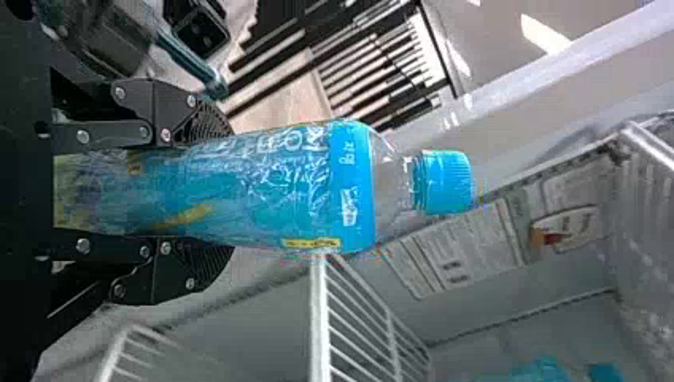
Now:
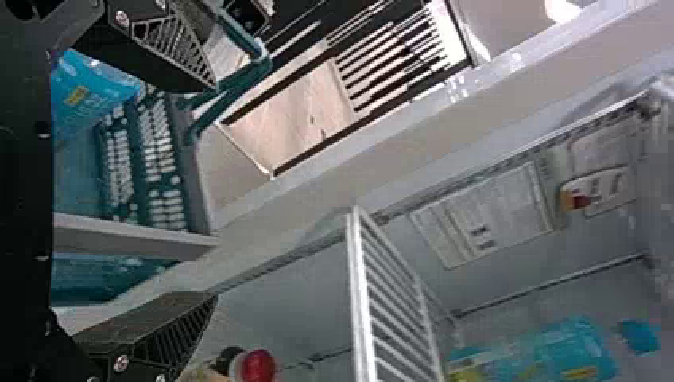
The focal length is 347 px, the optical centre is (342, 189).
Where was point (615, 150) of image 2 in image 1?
[587, 190]
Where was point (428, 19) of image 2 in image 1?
[410, 33]
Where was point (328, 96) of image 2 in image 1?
[309, 104]
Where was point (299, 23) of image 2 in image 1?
[283, 32]
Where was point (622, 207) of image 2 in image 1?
[591, 245]
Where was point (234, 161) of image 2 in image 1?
hidden
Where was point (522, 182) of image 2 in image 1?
[494, 218]
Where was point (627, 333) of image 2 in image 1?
[595, 376]
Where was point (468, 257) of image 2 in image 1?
[438, 289]
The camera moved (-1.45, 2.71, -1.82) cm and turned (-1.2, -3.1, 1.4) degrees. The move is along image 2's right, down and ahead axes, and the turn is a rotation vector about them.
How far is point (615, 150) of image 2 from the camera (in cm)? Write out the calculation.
Same point in image 1: (587, 190)
Lens distortion: small
Without the rotation = (587, 190) rotated by (1.2, 3.1, -1.4) degrees = (616, 176)
Shift in y = 176 - 150 = 26 px
Pixels from centre = 176 - 189 = -13 px
Depth = (focal length * move down - pixels from centre * move ahead) / shift = (347 * 2.71 - (-13) * (-1.82)) / 26 = (940.37 - 23.66) / 26 = 916.71 / 26 = 35.3 cm
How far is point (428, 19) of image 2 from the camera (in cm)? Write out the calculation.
Same point in image 1: (410, 33)
Lens distortion: small
Without the rotation = (410, 33) rotated by (1.2, 3.1, -1.4) degrees = (426, 20)
Shift in x = 426 - 428 = -2 px, too small to triangulate
Depth by eye ~ 361.9 cm
